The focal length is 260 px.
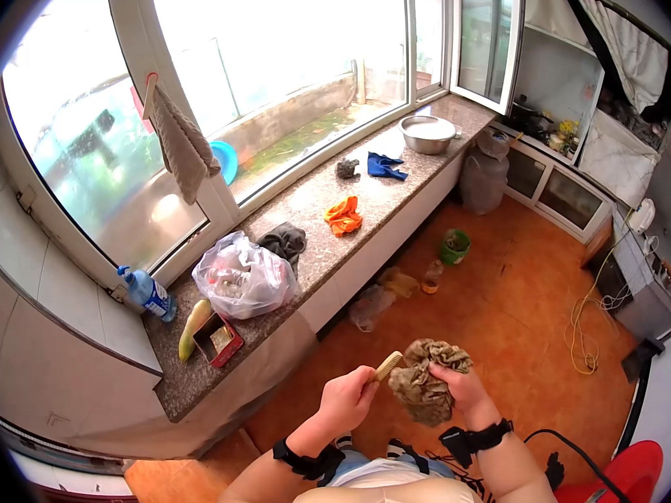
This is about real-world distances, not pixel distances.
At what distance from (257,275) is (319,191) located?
0.522m

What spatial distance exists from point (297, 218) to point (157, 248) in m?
1.599

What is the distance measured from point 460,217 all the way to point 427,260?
470mm

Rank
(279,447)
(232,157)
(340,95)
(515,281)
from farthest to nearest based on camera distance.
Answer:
(340,95)
(232,157)
(515,281)
(279,447)

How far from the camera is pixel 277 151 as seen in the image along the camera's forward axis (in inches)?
103.39

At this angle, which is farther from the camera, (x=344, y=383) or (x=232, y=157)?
(x=232, y=157)

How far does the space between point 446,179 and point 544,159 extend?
823 mm

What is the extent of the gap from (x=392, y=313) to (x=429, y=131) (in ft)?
3.170

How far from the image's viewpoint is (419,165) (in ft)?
3.321

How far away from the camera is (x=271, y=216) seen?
960 mm

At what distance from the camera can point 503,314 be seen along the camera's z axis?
4.234 ft

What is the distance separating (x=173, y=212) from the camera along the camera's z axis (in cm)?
179.0

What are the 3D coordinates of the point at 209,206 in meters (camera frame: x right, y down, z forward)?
(-0.436, -0.154, 0.803)

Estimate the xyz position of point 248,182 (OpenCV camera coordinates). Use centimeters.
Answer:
(-84.6, -66.7, 233.2)

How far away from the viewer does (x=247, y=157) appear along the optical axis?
2.711 meters

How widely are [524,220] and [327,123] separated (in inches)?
98.54

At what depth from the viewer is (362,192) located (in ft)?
3.177

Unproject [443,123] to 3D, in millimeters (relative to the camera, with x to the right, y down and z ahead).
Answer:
(492, -601, 1015)

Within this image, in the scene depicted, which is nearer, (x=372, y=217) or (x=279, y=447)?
(x=279, y=447)

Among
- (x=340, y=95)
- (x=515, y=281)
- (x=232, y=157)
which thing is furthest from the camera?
(x=340, y=95)

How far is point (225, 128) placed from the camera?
2.238m

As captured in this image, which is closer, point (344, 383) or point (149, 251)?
point (344, 383)

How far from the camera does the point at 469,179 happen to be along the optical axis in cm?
152.7
